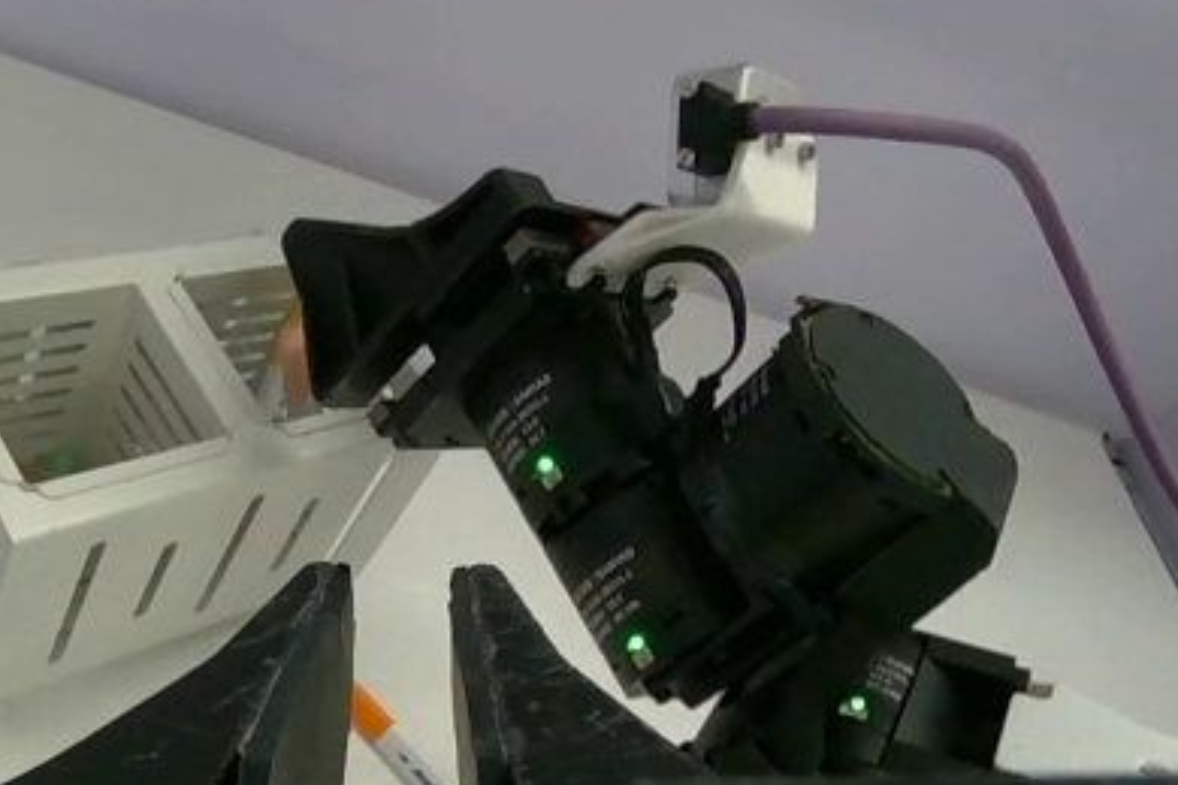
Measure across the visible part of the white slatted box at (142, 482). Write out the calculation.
True span ≈ 15.3 cm
Opposite edges: (60, 264), (198, 628)
Span in pixels = √((198 − 60)² + (628 − 264)²) = 389 px
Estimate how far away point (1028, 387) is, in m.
0.985
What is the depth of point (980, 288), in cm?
90.0
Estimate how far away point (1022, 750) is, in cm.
30.7
